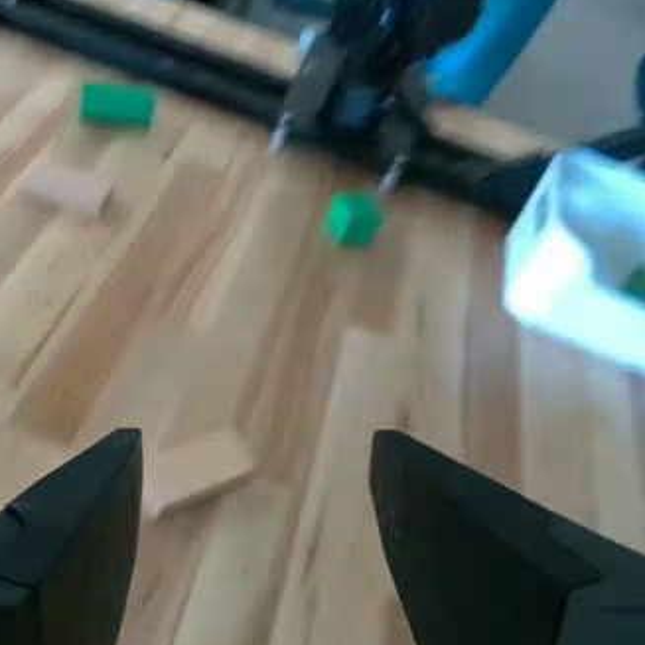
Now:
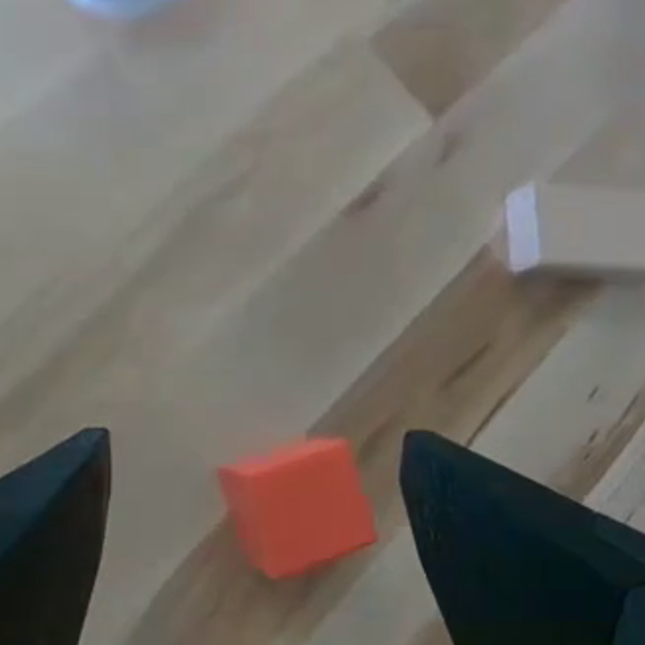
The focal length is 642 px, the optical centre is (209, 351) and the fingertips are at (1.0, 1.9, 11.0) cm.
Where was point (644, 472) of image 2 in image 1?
[302, 602]
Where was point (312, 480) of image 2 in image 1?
out of view
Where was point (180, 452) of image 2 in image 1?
out of view
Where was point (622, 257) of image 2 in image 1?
[215, 478]
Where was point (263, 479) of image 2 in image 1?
out of view
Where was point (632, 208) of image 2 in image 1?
[209, 446]
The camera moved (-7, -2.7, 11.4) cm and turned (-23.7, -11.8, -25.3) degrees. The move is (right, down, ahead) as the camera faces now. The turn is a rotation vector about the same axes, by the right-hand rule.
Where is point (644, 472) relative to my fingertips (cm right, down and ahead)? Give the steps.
Same point in image 1: (302, 602)
Lens distortion: small
Corrected for the turn = (302, 602) rotated by (23.7, 11.8, 25.3) degrees = (370, 379)
Parallax in x = 370 - 644 = -274 px
Pixels from centre = 370 - 209 = 161 px
Depth = (focal length · move right - pixels from centre · move ahead) / parallax = (642 · (-7) - 161 · 11.4) / (-274) = (-4494 - 1835.4) / (-274) = -6329.4 / (-274) = 23.1 cm
Right of the camera ≈ 15.9 cm
Down from the camera ≈ 4.4 cm
Offset = (right, down, depth) - fingertips = (15.9, 4.4, 23.1) - (1.0, 1.9, 11.0) = (14.9, 2.5, 12.1) cm
Is that point where the fingertips would close? no
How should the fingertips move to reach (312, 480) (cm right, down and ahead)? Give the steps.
Same point in image 1: out of view, so can't triangulate
Estimated depth ≈ 17.0 cm
Right of the camera = (x - centre x) · depth / focal length = (312 - 209) · 17.0 / 642 = 2.7 cm
Down from the camera = (y - centre y) · depth / focal length = (480 - 351) · 17.0 / 642 = 3.4 cm
Offset = (right, down, depth) - fingertips = (2.7, 3.4, 17.0) - (1.0, 1.9, 11.0) = (1.7, 1.5, 6.0) cm
Is that point where the fingertips would close? no
